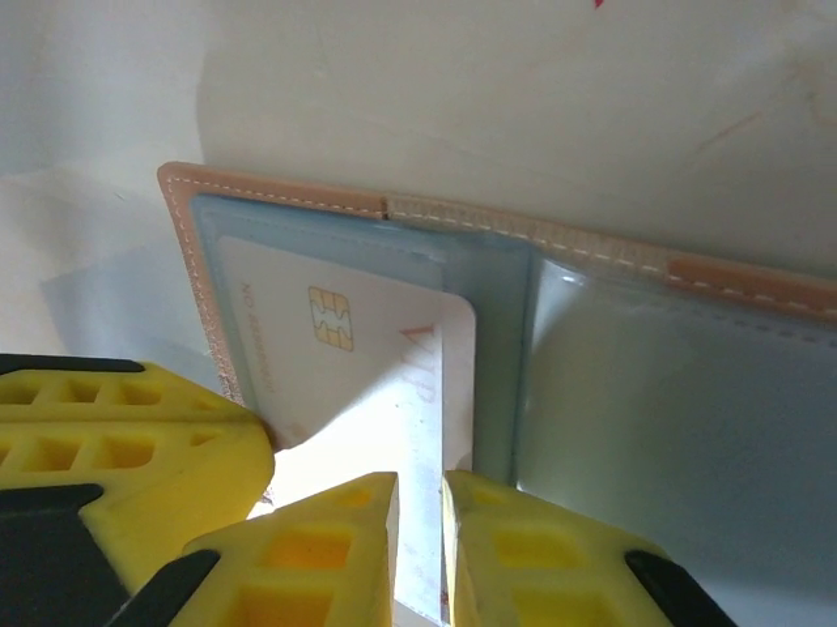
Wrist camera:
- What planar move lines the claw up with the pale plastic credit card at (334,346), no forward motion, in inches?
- 0.7 inches left, 0.9 inches up
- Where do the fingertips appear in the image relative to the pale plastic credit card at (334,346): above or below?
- below
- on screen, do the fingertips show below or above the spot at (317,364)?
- below
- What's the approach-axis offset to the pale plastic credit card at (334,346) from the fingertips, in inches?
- 0.6 inches
